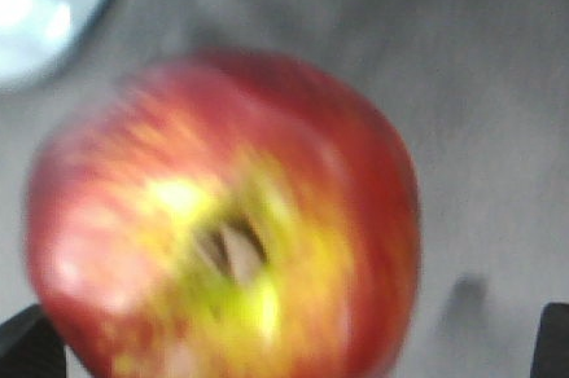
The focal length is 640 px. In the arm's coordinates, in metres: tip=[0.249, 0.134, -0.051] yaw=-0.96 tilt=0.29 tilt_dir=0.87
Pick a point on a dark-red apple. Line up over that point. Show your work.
Dark-red apple: at (224, 244)
Going straight down, the gripper lands at: (298, 354)
Gap right in the picture ≈ -0.010 m
Gap up in the picture ≈ 0.024 m
Picture right, in the arm's axes = (cos(yaw), sin(yaw)) = (cos(-0.96), sin(-0.96)) = (0.574, -0.819)
Picture up, in the arm's axes = (-sin(yaw), cos(yaw)) = (0.819, 0.574)
Move = gap right × picture right + gap up × picture up = -0.010 × (0.574, -0.819) + 0.024 × (0.819, 0.574) = (0.014, 0.022) m
Goal = tip + move = (0.249, 0.134) + (0.014, 0.022) = (0.263, 0.156) m
Distance to move = √(0.014² + 0.022²) = 0.026 m
Lined up to begin with (within 0.02 m)? 0.026 ≥ 0.02, so no
